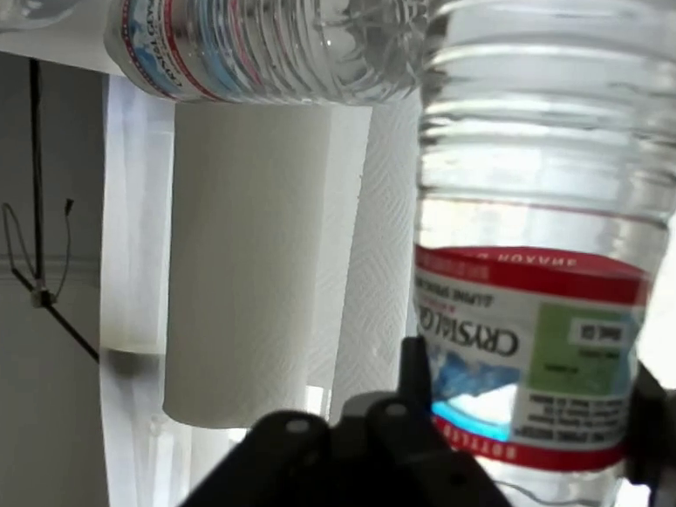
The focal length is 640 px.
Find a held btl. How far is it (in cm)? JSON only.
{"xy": [548, 183], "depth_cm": 12.2}
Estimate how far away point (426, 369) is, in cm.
13.9
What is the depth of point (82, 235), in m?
1.889
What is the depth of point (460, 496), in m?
0.090
